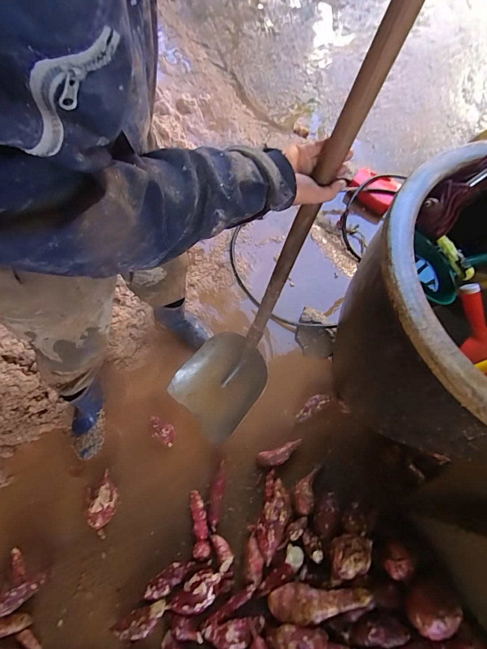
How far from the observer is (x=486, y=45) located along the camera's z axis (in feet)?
5.75

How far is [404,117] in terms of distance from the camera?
5.921 ft

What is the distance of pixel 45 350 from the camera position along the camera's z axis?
0.70 meters

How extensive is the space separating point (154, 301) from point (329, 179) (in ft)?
1.90

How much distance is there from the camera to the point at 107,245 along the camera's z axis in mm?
310

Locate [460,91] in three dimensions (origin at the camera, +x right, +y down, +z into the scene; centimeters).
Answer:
(112.8, -121.2, 176.5)

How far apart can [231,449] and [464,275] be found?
84.6cm

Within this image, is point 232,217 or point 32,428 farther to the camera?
point 32,428

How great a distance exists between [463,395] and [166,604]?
0.94 metres

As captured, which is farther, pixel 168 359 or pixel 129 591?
pixel 168 359

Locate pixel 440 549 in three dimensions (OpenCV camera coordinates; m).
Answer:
(0.517, 0.591, 0.898)

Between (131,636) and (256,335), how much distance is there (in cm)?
85.0

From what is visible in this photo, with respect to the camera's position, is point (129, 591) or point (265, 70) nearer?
point (129, 591)

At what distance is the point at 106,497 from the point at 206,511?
0.30 meters

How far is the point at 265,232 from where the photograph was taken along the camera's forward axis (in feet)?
4.74

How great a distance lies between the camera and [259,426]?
3.906 ft

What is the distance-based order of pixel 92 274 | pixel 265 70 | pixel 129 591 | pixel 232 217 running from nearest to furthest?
pixel 92 274 → pixel 232 217 → pixel 129 591 → pixel 265 70

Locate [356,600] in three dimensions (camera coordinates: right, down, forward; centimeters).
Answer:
(28.6, 69.7, 86.2)

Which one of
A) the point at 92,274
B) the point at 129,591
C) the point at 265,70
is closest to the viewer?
the point at 92,274

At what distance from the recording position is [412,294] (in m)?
0.55

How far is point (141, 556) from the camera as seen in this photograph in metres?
1.00

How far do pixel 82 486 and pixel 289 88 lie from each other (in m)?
2.03

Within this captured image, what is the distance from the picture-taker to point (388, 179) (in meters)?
1.56
